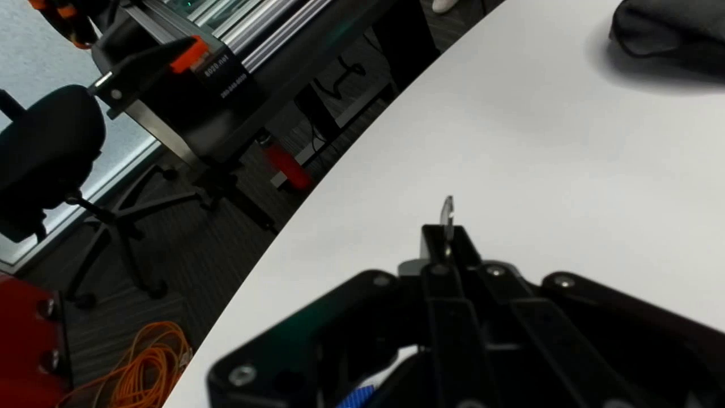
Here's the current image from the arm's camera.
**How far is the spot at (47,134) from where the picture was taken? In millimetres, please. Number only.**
1336

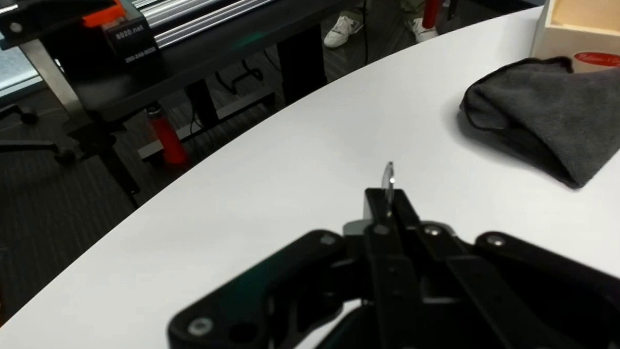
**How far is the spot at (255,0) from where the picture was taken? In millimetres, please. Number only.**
418

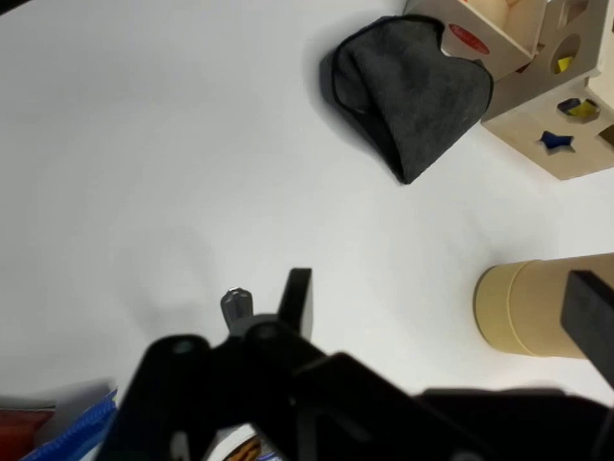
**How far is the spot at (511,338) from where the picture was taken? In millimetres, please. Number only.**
421

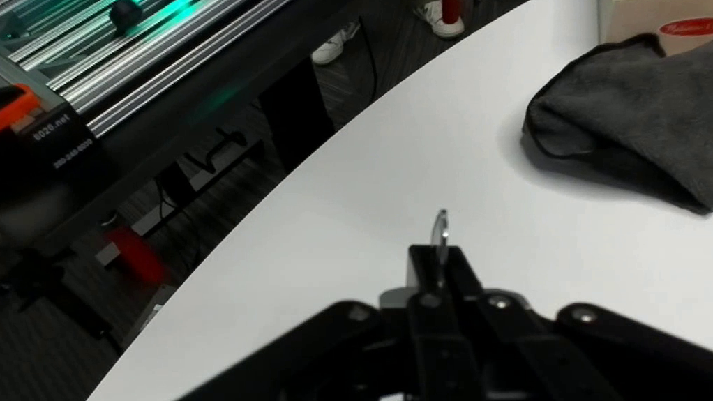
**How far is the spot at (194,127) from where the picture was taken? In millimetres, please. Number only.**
364

